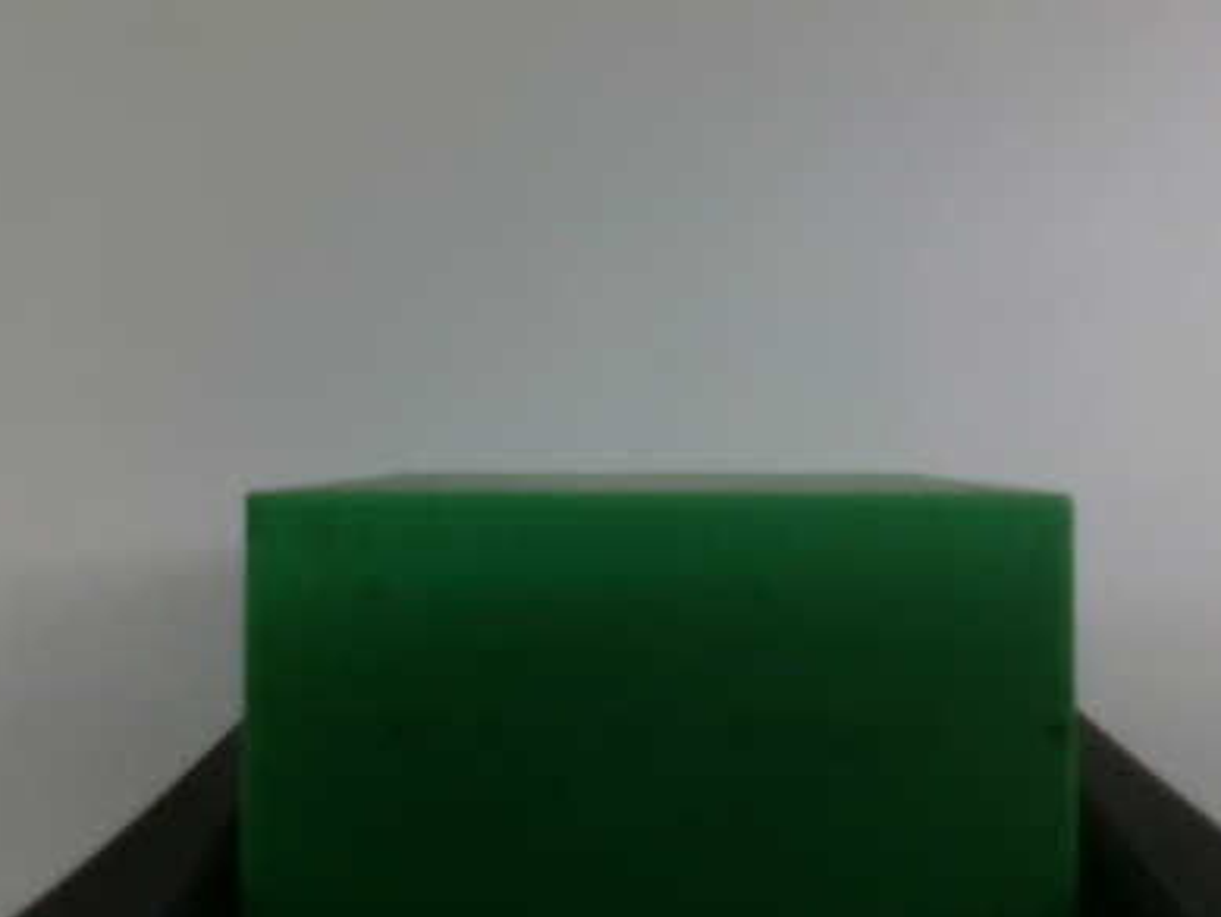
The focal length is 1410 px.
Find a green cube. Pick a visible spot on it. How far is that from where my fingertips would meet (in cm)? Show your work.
Where the fingertips would meet: pixel (669, 802), depth ≈ 11.9 cm
Green cube: pixel (660, 727), depth ≈ 8.3 cm
Ahead = object depth − fingertip depth = 8.3 − 11.9 = -3.6 cm
Right of the fingertips ≈ -0.3 cm
Down from the fingertips ≈ -1.4 cm
Total distance = √(ahead² + right² + down²) = √((-3.6)² + (-0.3)² + (-1.4)²) = 3.9 cm
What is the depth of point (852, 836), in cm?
8.3
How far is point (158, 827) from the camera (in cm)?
9.2
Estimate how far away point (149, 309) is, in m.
0.170
